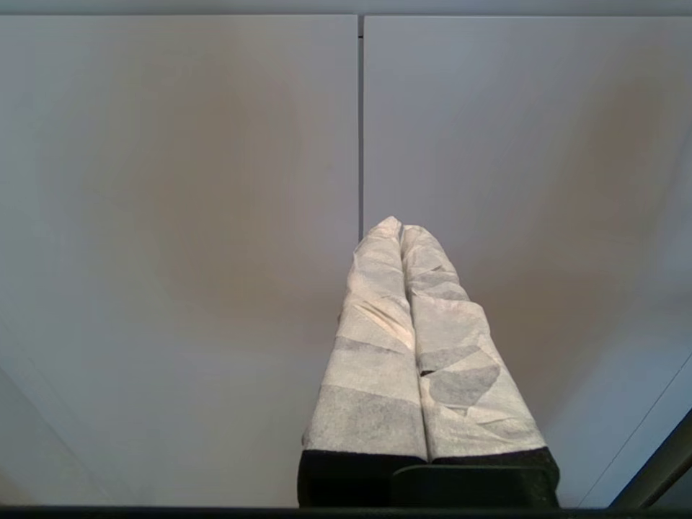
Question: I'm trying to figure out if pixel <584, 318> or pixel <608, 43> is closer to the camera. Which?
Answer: Pixel <608, 43>

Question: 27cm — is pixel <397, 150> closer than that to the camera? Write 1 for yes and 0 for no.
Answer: 0

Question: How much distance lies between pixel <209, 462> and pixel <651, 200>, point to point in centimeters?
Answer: Roughly 68.4cm

